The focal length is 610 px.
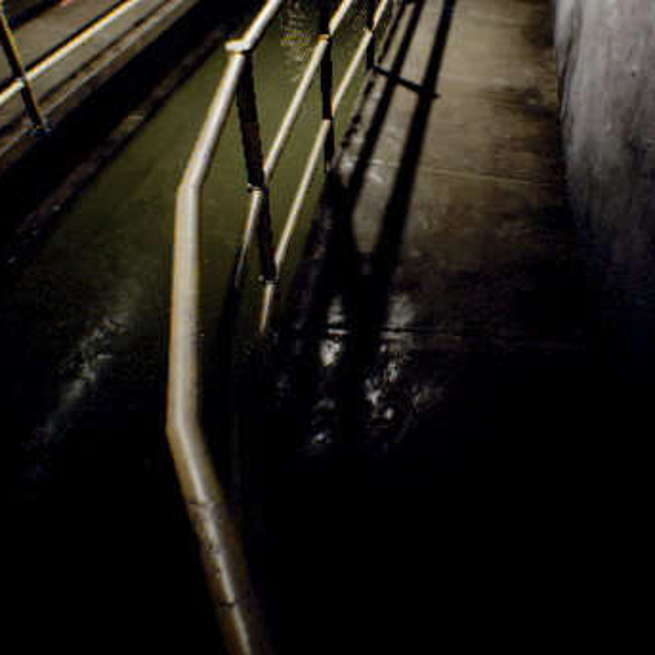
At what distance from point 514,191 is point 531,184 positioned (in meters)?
0.14

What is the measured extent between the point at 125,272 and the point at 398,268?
226 centimetres

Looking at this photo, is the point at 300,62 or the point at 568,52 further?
the point at 300,62

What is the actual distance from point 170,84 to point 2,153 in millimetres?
2308

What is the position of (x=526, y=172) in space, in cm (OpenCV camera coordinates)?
(118, -92, 339)

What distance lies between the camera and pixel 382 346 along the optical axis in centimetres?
262

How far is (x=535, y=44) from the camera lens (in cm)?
456

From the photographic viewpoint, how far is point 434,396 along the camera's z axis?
2.44m

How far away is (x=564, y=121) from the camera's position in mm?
3607

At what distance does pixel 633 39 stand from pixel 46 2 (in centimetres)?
485

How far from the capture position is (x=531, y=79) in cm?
416

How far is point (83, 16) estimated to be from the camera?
4.95 m

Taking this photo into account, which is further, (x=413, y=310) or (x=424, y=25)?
(x=424, y=25)

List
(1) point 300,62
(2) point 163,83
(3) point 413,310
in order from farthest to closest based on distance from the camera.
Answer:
(1) point 300,62, (2) point 163,83, (3) point 413,310

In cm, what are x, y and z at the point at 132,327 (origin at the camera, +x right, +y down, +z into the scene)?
(-117, -4, 411)

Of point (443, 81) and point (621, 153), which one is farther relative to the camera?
point (443, 81)

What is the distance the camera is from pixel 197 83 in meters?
5.95

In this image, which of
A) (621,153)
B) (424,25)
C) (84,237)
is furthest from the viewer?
(424,25)

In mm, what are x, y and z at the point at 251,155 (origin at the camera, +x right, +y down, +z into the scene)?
(-247, -581, 2043)

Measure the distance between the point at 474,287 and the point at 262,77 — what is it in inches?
175

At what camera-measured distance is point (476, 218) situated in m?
3.14

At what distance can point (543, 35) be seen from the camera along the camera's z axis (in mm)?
4688

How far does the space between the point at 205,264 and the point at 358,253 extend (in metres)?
1.74
